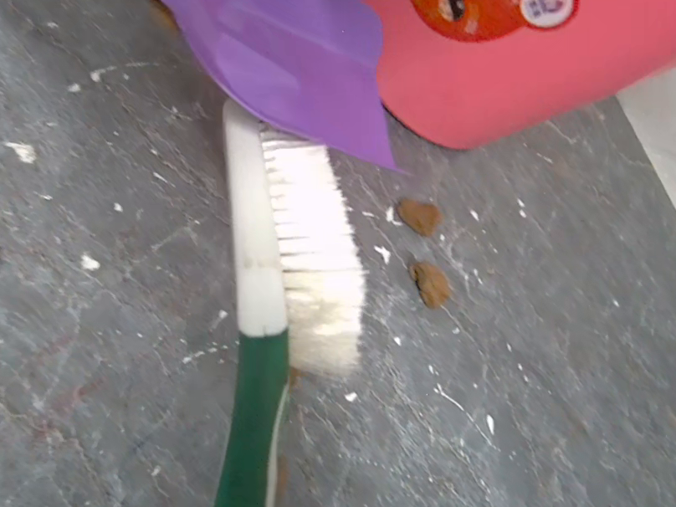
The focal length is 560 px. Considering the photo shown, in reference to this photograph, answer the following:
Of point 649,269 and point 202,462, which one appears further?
point 649,269

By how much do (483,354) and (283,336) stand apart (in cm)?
27.3

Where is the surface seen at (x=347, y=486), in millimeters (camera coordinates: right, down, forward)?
(2, 104, 277)

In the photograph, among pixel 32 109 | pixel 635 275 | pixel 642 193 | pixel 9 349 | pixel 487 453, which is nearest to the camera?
pixel 9 349

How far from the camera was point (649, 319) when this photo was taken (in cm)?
49.4

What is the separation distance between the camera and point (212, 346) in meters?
0.248

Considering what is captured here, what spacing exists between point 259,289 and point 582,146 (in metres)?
0.456

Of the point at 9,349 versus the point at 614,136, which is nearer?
the point at 9,349

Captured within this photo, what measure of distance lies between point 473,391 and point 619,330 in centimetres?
17.5

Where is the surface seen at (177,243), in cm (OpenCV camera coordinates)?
(-7.5, -0.5, 24.9)

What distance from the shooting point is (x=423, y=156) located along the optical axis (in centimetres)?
37.5

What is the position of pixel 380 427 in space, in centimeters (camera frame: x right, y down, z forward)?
(1.8, 8.2, 29.8)

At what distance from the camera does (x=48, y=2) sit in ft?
0.776

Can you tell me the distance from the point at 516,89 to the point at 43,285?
0.830 ft

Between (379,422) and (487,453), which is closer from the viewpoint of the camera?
(379,422)

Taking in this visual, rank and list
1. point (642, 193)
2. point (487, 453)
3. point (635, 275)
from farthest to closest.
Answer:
point (642, 193) > point (635, 275) > point (487, 453)

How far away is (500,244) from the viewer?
0.401m

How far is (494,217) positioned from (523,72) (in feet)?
0.391

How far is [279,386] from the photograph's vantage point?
10.3cm

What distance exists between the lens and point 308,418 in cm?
27.2

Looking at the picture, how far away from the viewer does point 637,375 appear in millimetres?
461

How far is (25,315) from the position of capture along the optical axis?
7.91 inches

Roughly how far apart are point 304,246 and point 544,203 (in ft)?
1.176
